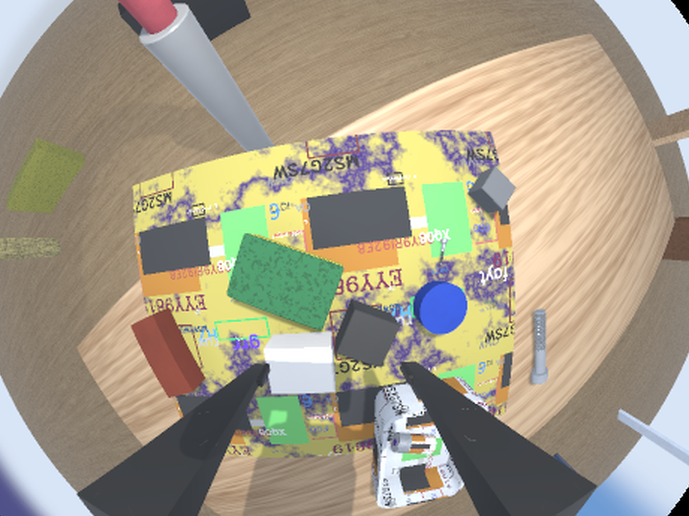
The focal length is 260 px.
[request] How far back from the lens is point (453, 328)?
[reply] Roughly 24.2 cm
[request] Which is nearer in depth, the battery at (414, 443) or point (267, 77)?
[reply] The battery at (414, 443)
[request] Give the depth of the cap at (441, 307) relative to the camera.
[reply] Roughly 24.0 cm
